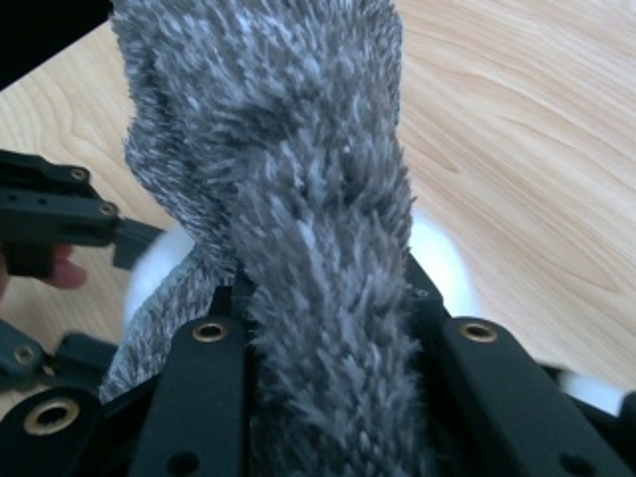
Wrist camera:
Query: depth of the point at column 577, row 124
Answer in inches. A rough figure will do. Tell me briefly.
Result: 10 inches or so.
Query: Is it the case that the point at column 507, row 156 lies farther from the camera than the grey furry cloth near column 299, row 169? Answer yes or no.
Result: yes
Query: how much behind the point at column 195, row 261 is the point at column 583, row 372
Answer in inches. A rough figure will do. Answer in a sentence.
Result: My estimate is 3 inches.
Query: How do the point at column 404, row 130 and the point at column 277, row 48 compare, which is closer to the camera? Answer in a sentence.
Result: The point at column 277, row 48 is in front.
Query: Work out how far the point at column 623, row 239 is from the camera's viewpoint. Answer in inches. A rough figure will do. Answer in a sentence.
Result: It's roughly 9 inches from the lens.
